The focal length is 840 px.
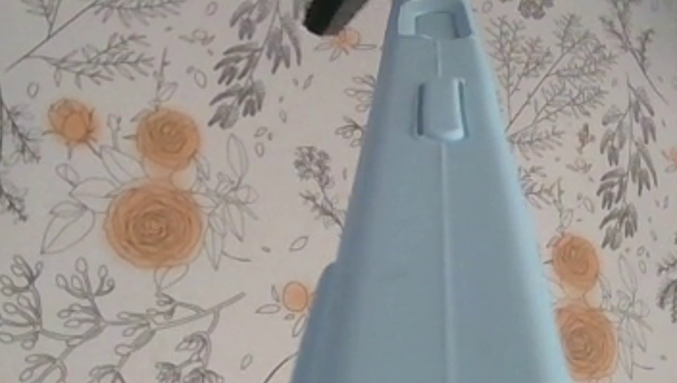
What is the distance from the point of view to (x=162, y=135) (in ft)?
1.211

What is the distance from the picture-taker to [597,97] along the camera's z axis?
0.456 metres

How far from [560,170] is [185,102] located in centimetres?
19.2

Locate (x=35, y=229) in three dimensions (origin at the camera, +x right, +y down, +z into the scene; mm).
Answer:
(-118, 15, 336)

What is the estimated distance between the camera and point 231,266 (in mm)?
354

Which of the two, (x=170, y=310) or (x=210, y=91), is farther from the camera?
(x=210, y=91)

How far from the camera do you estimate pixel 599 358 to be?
0.388m

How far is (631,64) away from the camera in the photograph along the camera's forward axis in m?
0.475

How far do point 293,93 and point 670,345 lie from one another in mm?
224

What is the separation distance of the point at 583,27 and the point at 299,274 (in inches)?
9.25

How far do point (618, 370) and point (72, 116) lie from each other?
0.900 feet

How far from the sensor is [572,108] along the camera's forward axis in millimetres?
447

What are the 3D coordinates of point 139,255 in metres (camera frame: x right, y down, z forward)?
(-0.080, 0.026, 0.345)

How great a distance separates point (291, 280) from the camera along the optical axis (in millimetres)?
359

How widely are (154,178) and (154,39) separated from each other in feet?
0.226

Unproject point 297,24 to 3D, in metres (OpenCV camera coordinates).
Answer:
(-0.019, -0.082, 0.415)

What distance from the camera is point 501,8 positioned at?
1.513 feet

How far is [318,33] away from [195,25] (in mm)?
242

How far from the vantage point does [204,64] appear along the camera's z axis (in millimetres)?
390
